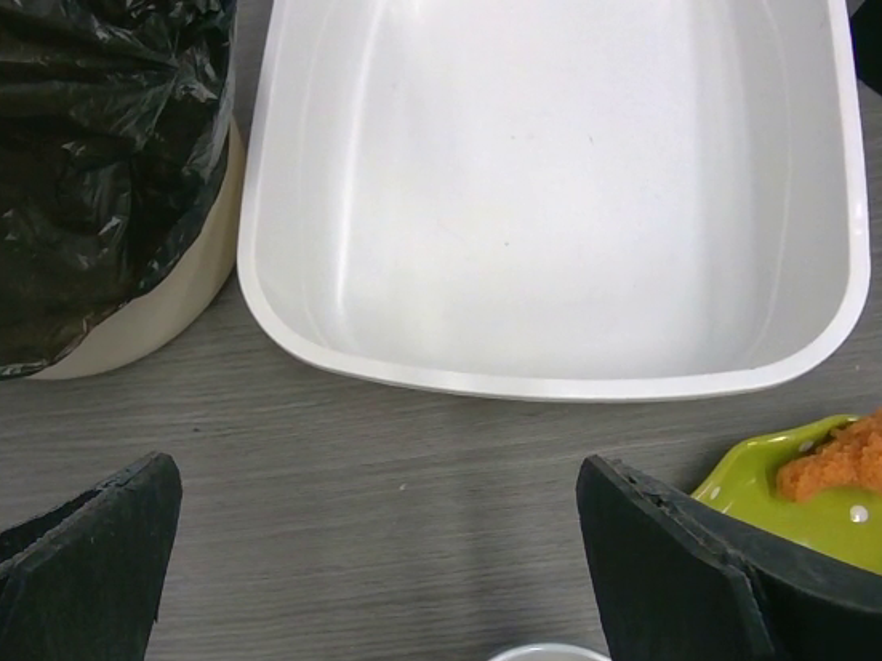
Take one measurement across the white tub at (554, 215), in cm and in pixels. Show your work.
Real span ≈ 27.1 cm
Edge pixels: (245, 200), (865, 200)
Apparent span = 865 − 245 = 620 px
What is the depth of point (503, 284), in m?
0.383
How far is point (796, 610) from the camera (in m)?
0.072
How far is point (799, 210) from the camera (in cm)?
33.3
